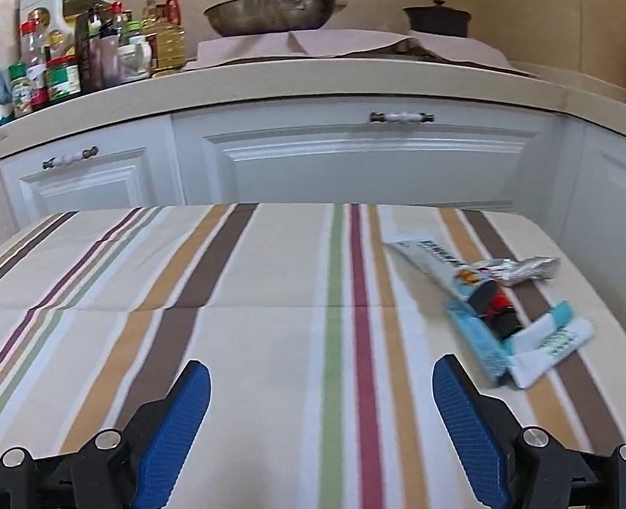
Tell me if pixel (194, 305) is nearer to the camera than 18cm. no
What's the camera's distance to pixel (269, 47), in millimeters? 634mm
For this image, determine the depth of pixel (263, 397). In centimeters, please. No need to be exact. 20cm
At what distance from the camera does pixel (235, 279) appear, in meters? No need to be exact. 0.31m
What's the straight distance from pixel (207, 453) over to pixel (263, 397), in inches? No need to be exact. 2in
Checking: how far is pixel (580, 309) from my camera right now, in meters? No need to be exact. 0.25m
